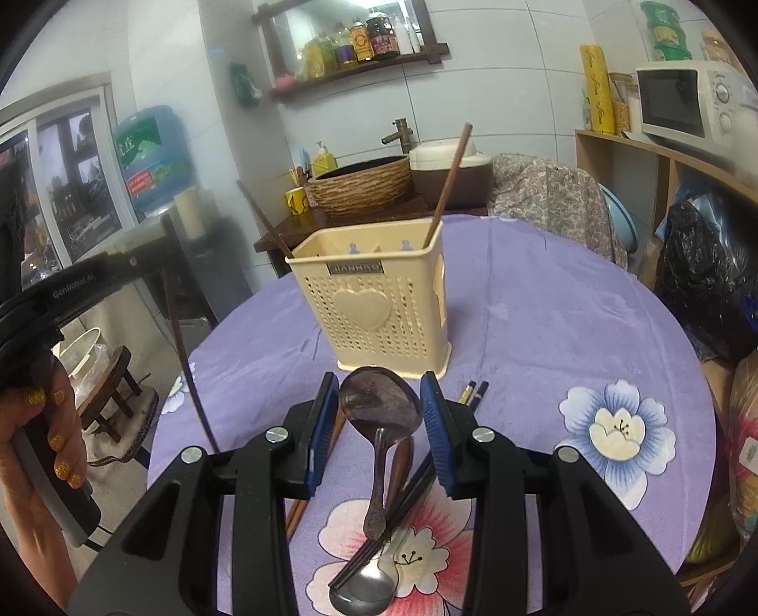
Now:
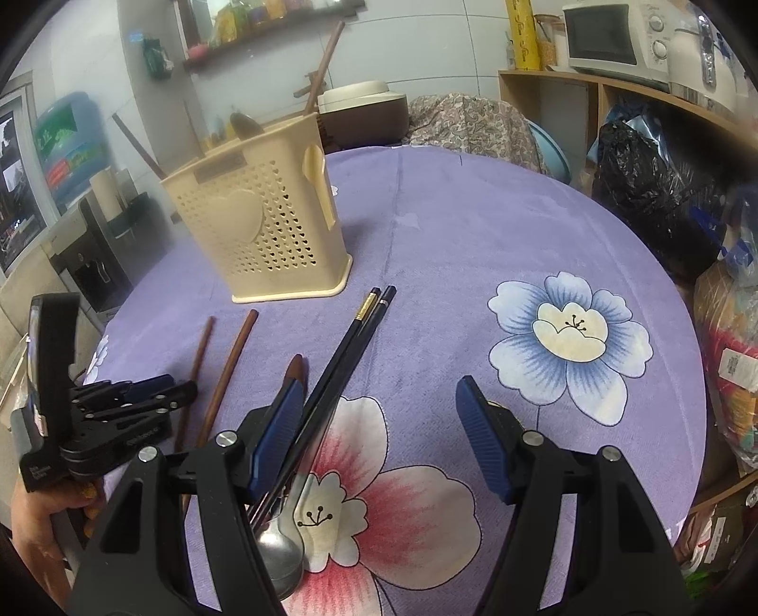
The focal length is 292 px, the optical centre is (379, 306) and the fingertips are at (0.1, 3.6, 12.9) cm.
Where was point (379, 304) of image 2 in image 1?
[475, 397]
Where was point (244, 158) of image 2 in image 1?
[381, 267]
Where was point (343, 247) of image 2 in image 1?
[446, 337]
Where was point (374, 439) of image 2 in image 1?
[461, 506]
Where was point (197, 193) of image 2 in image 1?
[326, 281]
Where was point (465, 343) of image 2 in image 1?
[537, 438]
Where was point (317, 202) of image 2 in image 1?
[438, 308]
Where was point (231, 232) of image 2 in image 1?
[355, 319]
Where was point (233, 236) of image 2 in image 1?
[355, 322]
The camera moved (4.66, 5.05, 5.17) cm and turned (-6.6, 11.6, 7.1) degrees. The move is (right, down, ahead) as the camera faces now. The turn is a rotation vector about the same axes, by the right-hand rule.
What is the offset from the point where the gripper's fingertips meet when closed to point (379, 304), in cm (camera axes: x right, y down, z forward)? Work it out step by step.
Same point in image 1: (475, 397)
Lens distortion: too large to triangulate
Depth by eye ≈ 23.7 cm
Right of the camera = (x − centre x) × depth / focal length = (379 − 379) × 23.7 / 292 = 0.0 cm
Down from the camera = (y − centre y) × depth / focal length = (304 − 306) × 23.7 / 292 = -0.2 cm
From the fingertips = (right, down, depth) − fingertips = (0.0, -0.2, 23.7) − (0.1, 3.6, 12.9) = (-0.1, -3.8, 10.8) cm
Would closing now pinch that exact spot? no
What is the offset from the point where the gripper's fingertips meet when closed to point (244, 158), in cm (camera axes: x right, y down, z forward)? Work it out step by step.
Same point in image 1: (381, 267)
Lens distortion: too large to triangulate
Depth by eye ≈ 17.3 cm
Right of the camera ≈ -9.7 cm
Down from the camera ≈ -10.6 cm
From the fingertips = (right, down, depth) − fingertips = (-9.7, -10.6, 17.3) − (0.1, 3.6, 12.9) = (-9.8, -14.2, 4.4) cm
Would closing now pinch that exact spot? no
